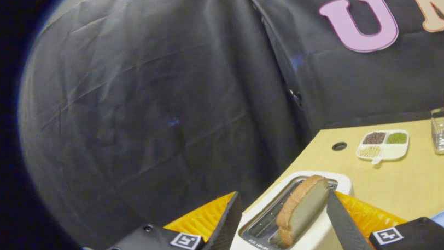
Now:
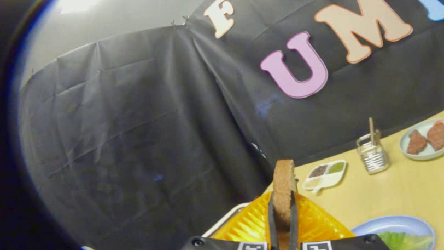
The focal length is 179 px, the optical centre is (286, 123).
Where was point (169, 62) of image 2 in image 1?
out of view
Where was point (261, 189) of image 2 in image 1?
[294, 147]
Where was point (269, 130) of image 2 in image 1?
[316, 82]
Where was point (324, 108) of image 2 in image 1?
[387, 69]
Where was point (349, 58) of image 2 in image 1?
[425, 25]
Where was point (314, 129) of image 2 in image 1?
[369, 91]
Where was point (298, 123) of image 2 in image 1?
[353, 80]
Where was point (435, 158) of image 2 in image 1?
out of view
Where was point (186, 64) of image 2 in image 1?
[230, 0]
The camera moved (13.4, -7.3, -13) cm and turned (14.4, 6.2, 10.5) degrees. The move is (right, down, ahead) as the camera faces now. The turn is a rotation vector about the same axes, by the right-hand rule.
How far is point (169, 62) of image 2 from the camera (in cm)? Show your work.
Same point in image 1: out of view, so can't triangulate
Depth ≈ 90.9 cm
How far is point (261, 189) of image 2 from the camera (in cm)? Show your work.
Same point in image 1: (294, 147)
Lens distortion: too large to triangulate
Depth ≈ 100.8 cm
